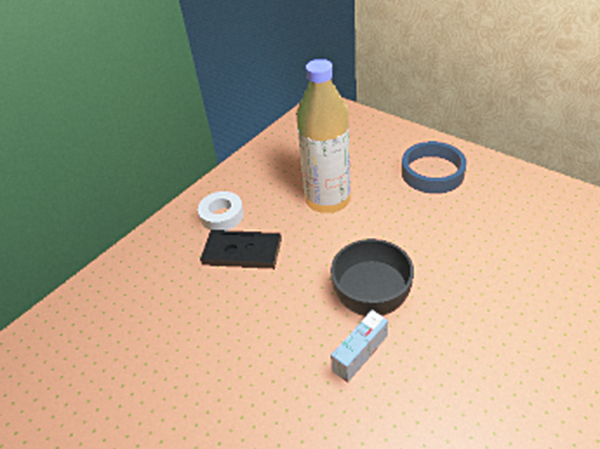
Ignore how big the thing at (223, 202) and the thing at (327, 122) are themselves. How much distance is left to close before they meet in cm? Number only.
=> 8.8
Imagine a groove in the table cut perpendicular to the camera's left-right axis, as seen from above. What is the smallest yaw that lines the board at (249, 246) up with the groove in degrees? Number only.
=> 77
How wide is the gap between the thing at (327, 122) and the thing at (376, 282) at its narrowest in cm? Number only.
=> 9.2
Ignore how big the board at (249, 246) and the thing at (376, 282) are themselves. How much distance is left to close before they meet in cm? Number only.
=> 7.8
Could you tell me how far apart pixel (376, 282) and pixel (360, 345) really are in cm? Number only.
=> 11.4
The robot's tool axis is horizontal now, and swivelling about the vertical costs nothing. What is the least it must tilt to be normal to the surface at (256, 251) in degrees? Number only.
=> 87
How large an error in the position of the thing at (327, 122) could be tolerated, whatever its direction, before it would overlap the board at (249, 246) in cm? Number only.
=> 6.7
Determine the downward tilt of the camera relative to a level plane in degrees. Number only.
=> 45
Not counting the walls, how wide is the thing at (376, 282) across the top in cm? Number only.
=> 8.9
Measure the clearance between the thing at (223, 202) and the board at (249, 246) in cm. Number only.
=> 0.8
